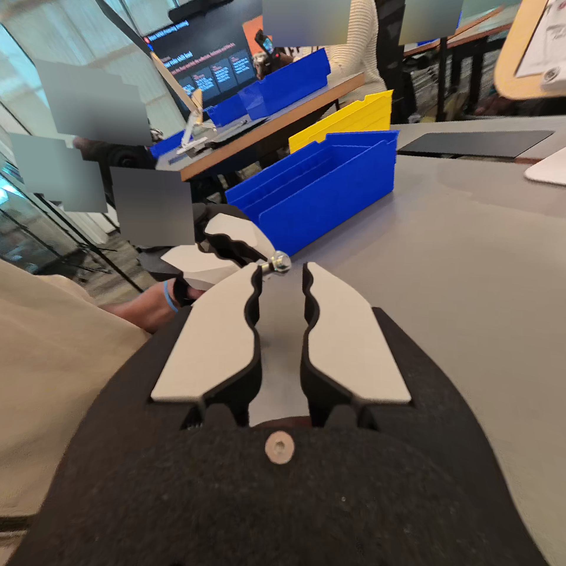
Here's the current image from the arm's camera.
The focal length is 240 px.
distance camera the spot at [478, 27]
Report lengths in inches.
~73.4 inches
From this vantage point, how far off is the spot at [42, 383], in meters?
~0.204 meters
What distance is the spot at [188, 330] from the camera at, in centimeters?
~8.2 centimeters
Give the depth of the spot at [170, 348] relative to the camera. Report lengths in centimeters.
~7.6 centimeters
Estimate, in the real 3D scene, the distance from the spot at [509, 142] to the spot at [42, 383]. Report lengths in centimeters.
~75.2 centimeters
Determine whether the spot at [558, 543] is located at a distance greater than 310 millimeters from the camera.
no
